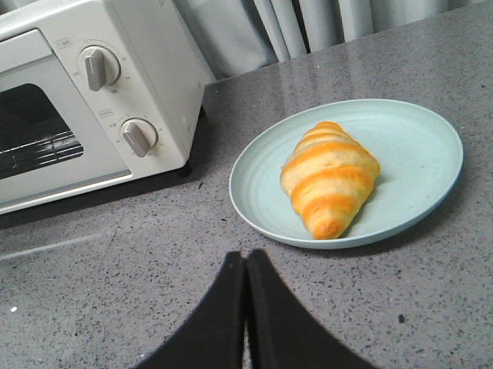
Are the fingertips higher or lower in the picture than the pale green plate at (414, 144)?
Lower

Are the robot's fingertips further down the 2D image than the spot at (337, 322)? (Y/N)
N

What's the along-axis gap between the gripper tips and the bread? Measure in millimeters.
181 millimetres

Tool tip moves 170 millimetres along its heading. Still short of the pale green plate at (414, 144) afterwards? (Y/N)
Y

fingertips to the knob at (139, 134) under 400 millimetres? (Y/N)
Y

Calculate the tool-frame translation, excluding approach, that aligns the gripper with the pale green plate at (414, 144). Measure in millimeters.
Right: 156 millimetres; down: 25 millimetres

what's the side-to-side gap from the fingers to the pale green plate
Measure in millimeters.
Right: 156 millimetres

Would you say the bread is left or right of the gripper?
Right

